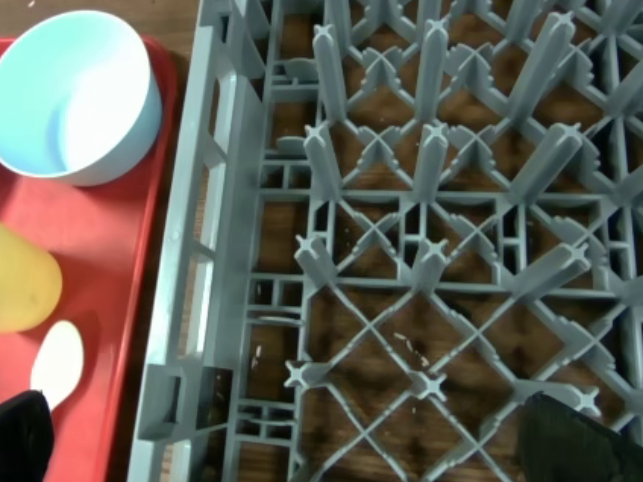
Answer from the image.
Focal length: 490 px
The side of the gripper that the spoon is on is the left.
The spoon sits 12.3 inches from the camera.
